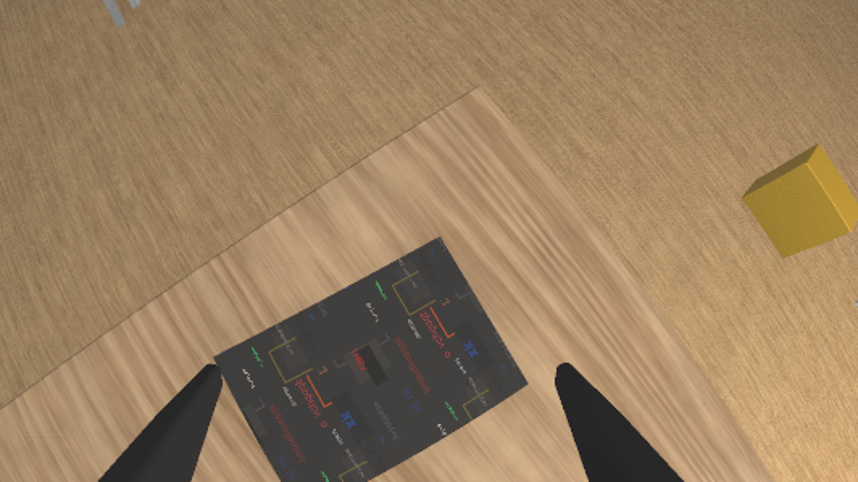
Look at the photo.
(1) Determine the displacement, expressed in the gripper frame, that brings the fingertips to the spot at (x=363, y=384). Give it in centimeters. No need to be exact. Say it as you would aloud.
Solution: Left: two centimetres, down: fourteen centimetres, forward: eighteen centimetres
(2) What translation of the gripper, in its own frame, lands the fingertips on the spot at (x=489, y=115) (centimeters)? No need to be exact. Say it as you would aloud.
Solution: Right: nine centimetres, up: four centimetres, forward: thirty-four centimetres
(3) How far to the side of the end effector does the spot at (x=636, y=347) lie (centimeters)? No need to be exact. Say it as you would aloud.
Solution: Right: twenty-one centimetres
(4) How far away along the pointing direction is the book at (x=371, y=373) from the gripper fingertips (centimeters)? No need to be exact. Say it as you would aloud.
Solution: Nineteen centimetres
